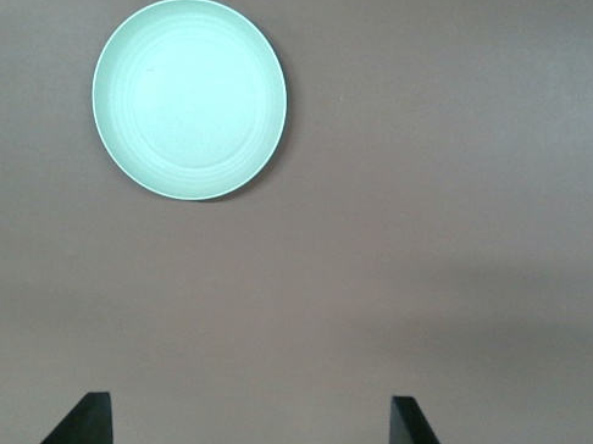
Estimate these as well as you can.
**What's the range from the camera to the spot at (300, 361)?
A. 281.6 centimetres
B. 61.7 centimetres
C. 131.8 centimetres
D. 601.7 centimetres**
B.

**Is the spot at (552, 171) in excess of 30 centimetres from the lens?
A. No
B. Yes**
B.

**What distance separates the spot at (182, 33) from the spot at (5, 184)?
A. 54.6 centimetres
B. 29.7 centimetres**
B.

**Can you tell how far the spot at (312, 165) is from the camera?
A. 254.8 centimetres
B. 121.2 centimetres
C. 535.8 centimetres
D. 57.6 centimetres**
D.

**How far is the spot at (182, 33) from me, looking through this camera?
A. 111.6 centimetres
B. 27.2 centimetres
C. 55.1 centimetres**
C.

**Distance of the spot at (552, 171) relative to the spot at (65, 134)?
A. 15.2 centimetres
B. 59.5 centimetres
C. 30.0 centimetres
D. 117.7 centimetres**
B.

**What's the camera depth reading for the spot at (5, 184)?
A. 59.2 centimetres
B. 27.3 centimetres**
A.

